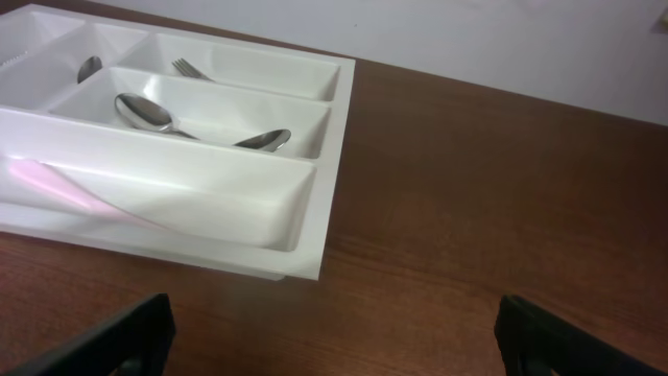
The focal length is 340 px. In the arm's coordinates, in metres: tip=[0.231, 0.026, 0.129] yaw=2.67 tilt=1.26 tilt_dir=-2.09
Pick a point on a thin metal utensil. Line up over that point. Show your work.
Thin metal utensil: pixel (184, 67)
Going straight down, the gripper lands: below the image
Gap right in the image ≈ -0.183 m
Gap up in the image ≈ 0.390 m
Image right, in the arm's axes = (cos(yaw), sin(yaw)) = (cos(2.67), sin(2.67)) = (-0.891, 0.454)
Image up, in the arm's axes = (-sin(yaw), cos(yaw)) = (-0.454, -0.891)
Move = gap right * image right + gap up * image up = -0.183 * (-0.891, 0.454) + 0.390 * (-0.454, -0.891) = (-0.014, -0.431) m
Target = tip + move = (0.231, 0.026) + (-0.014, -0.431) = (0.217, -0.405) m
Length of the move = sqrt((-0.014)^2 + (-0.431)^2) = 0.431 m
Lined up before the move (within 0.02 m)? 0.431 >= 0.02, so no
